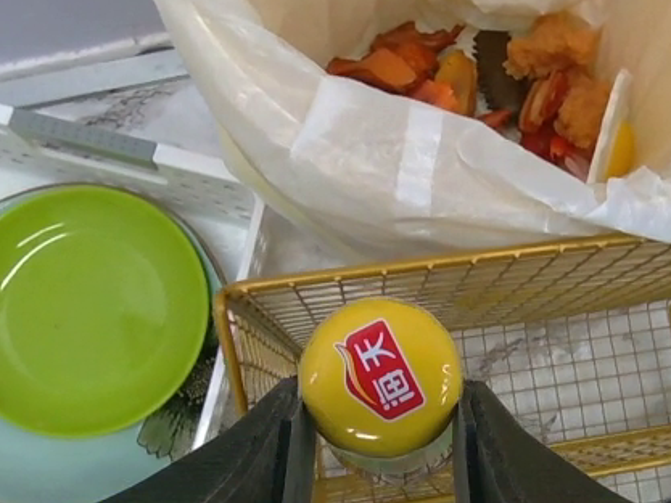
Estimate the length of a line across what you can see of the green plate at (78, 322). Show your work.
Physical size ~ 15.0 cm
Edge pixels: (78, 187), (78, 436)
Size in the image = 436 - 187 = 249 px
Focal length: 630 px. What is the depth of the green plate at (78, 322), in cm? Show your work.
Distance = focal length * physical size / size in the image = 630 * 15.0 / 249 = 38.0 cm
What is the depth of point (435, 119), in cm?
17.5
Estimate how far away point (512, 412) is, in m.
0.415
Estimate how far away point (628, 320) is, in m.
0.428
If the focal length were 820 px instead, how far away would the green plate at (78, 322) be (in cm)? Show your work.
Distance = focal length * physical size / size in the image = 820 * 15.0 / 249 = 49.4 cm
